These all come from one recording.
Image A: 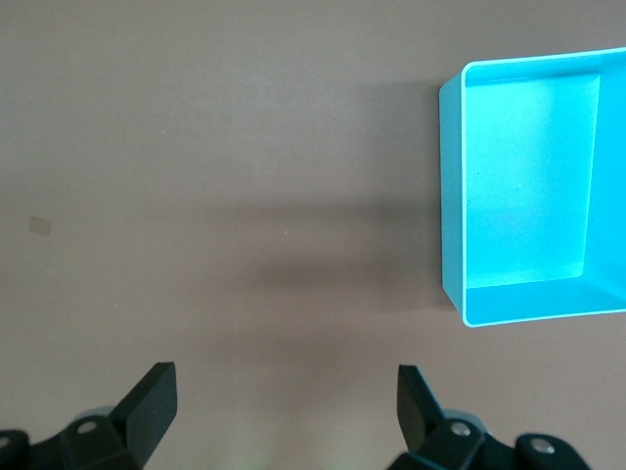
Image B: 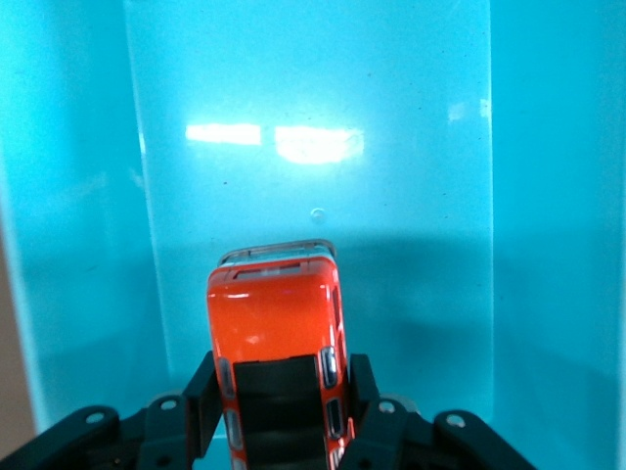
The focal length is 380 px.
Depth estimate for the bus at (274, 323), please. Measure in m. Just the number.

0.126

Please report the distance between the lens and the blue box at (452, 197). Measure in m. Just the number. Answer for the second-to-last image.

0.493

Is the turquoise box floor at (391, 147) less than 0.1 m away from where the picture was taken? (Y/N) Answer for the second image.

N

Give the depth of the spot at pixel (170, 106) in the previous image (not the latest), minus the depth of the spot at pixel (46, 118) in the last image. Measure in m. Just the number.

0.344

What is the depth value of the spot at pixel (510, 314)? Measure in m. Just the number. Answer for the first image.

0.489

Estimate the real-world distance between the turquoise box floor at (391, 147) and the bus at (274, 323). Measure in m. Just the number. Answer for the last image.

0.150

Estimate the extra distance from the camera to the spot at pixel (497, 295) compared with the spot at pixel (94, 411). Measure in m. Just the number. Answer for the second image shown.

0.133

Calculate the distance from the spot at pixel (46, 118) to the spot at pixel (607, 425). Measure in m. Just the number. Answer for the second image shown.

0.275

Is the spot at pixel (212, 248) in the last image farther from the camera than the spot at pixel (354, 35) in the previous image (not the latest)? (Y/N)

N

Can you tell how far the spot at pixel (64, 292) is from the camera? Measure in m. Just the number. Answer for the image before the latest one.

0.562

